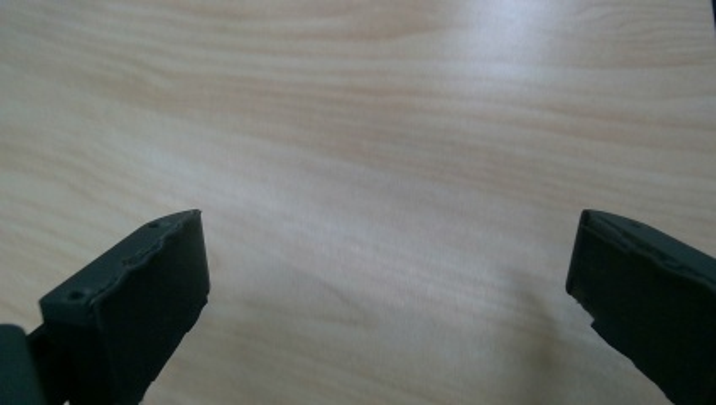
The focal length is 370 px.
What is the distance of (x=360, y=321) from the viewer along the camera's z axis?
106mm

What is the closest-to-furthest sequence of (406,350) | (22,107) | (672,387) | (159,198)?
(672,387), (406,350), (159,198), (22,107)

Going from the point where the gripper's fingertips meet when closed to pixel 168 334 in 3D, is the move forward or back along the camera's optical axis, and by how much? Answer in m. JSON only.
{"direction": "back", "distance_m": 0.041}

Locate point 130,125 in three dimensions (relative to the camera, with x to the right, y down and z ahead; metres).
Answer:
(-0.088, -0.030, 0.142)

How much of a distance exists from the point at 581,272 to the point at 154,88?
16.2 centimetres

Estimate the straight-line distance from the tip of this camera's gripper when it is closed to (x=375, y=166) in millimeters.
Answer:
27

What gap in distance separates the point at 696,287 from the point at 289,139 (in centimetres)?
11.6

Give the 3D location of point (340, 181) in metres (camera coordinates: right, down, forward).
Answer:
(-0.006, -0.008, 0.126)

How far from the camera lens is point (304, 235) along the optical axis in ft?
0.388

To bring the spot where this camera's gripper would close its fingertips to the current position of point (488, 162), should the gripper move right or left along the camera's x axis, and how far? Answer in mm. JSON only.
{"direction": "right", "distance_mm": 37}

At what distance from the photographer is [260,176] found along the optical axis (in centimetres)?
12.9

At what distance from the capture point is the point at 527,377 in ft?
0.319

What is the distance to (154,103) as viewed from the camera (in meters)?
0.146

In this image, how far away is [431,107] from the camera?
13.9cm

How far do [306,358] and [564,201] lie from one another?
0.310 ft

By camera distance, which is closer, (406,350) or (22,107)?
(406,350)

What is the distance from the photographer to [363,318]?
0.106 m

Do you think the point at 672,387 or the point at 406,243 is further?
the point at 406,243

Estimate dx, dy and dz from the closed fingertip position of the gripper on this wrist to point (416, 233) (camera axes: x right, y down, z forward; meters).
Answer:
(0.010, 0.001, 0.004)

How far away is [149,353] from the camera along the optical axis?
66 millimetres

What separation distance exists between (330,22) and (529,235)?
122mm

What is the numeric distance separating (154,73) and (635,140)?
188 millimetres

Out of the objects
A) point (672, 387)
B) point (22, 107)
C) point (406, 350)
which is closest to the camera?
point (672, 387)

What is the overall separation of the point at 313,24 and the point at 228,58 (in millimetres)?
40

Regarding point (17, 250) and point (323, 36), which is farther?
point (323, 36)

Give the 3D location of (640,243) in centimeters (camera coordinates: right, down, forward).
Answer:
(5.3, 0.8, 6.8)

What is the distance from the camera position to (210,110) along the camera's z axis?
0.470 ft
